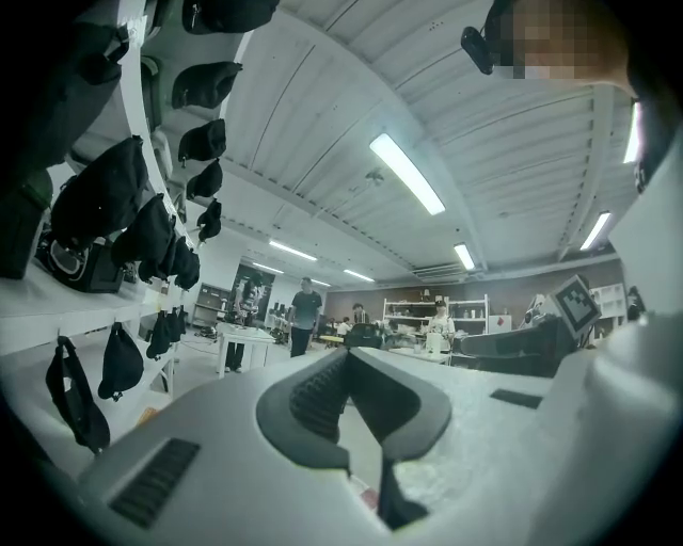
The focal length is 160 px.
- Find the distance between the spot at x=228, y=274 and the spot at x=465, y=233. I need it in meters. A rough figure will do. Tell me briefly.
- That's roughly 5.5m.
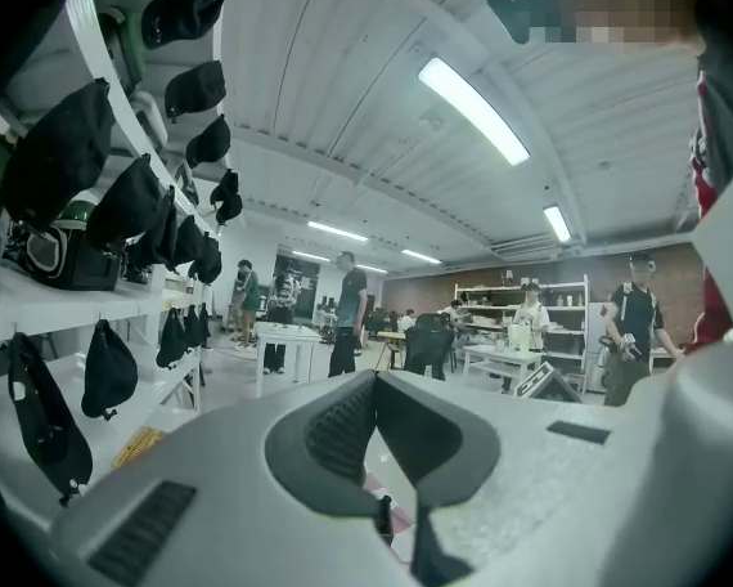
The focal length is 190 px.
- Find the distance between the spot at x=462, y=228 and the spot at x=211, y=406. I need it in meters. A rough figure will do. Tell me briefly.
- That's roughly 4.3m.
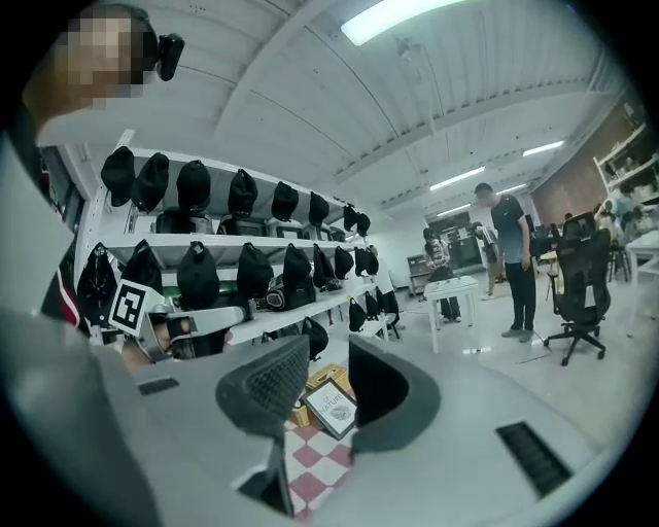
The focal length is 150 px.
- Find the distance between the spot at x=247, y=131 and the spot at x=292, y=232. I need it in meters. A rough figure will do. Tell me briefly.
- That's roughly 1.4m.
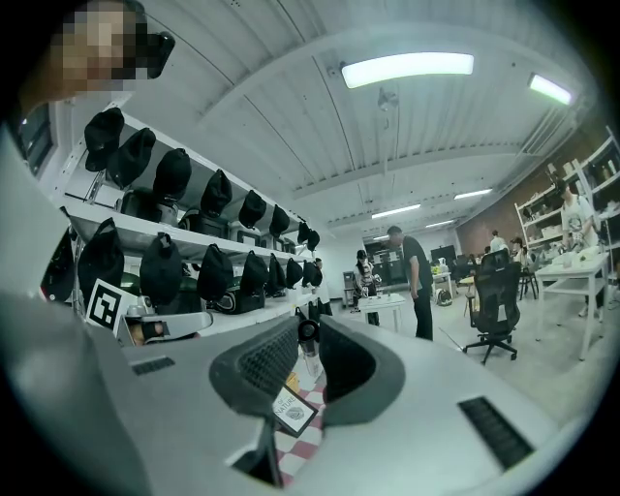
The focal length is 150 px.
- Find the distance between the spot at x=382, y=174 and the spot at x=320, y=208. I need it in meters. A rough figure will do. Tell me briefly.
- That's roughly 1.8m.
